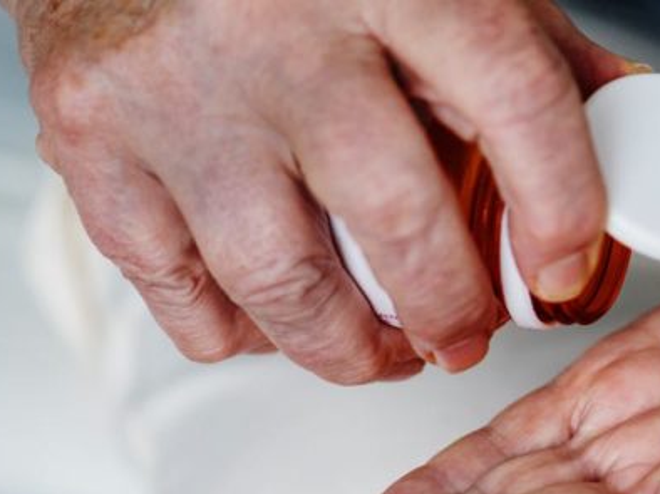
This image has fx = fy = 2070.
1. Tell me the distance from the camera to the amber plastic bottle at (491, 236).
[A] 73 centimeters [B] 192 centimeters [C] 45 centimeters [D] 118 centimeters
[C]
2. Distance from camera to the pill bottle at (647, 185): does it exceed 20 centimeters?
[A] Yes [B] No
[A]
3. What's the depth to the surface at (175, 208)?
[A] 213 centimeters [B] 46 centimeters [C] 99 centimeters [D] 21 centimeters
[B]
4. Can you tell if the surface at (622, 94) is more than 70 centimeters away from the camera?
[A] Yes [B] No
[B]
